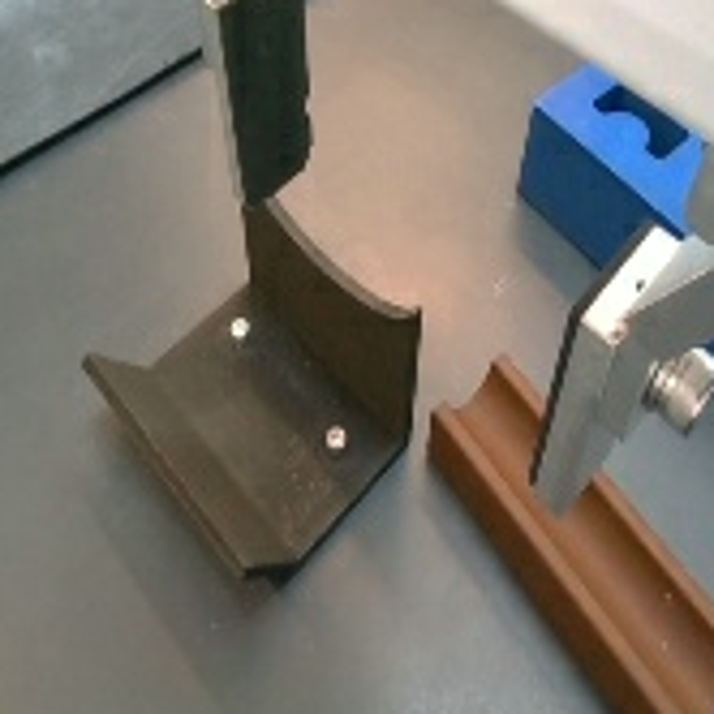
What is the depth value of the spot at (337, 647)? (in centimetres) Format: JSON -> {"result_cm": 28.8}
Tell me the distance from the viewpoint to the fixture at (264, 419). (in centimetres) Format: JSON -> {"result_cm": 34.0}
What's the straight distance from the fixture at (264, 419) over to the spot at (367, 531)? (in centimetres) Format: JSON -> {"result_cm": 6.9}
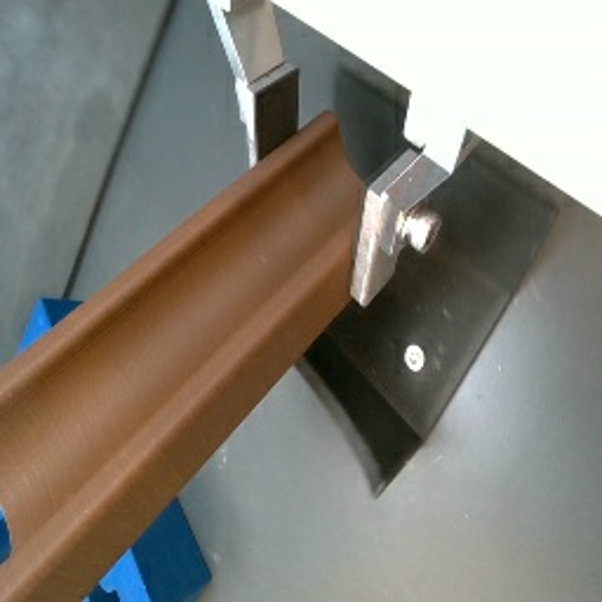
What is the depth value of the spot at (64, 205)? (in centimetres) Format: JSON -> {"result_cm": 35.5}
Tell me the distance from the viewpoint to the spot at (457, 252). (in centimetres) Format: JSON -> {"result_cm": 18.9}
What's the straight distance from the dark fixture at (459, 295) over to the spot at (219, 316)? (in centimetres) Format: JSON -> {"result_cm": 12.6}
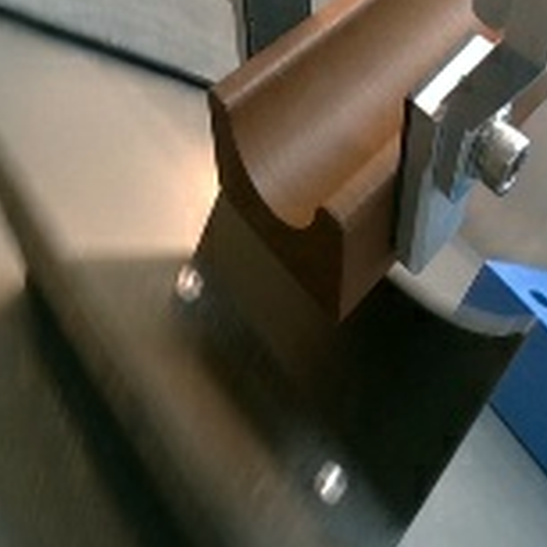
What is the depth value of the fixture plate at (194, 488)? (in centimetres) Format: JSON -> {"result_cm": 15.0}
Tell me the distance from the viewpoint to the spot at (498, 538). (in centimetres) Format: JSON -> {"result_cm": 23.1}
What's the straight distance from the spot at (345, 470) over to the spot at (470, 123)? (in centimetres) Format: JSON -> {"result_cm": 11.9}
